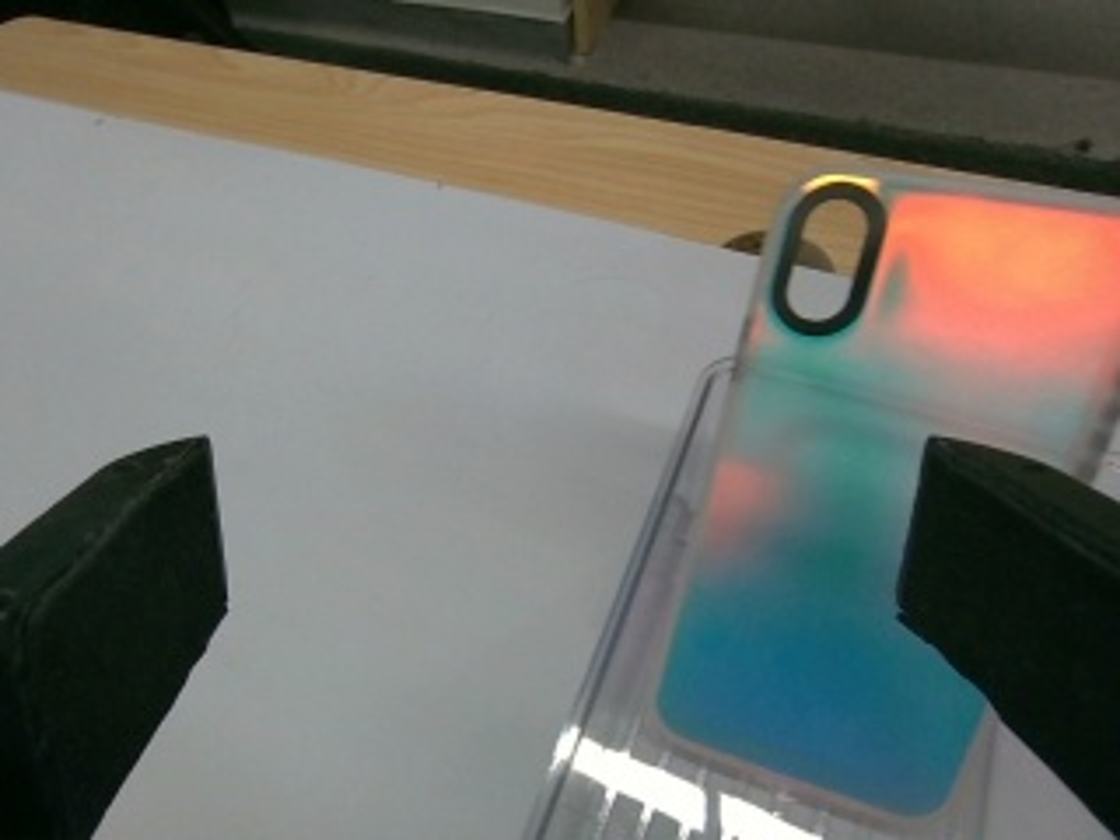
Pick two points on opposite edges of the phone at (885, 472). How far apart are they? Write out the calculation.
True size ≈ 15.0 cm
Edges: (760, 787), (999, 189)
Apparent size = sqrt((999 - 760)^2 + (787 - 189)^2) = 644 px
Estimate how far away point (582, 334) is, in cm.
28.5
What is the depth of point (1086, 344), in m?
0.15
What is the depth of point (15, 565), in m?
0.06
